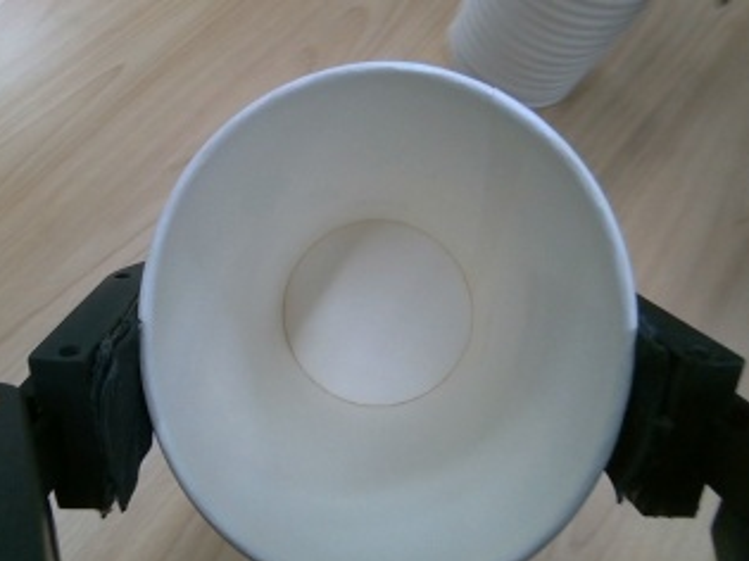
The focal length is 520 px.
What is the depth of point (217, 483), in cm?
7.9
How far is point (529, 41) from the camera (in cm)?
23.2
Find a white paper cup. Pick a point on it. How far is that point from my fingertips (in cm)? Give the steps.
Where the fingertips would meet: at (343, 319), depth: about 11.4 cm
White paper cup: at (388, 307), depth: about 13.1 cm
Forward = object depth - fingertip depth = 13.1 - 11.4 = 1.7 cm
Right of the fingertips: about 1.3 cm
Down from the fingertips: about -0.2 cm
Total distance = sqrt(forward^2 + right^2 + down^2) = sqrt(1.7^2 + 1.3^2 + (-0.2)^2) = 2.1 cm
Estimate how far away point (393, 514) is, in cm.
8.5
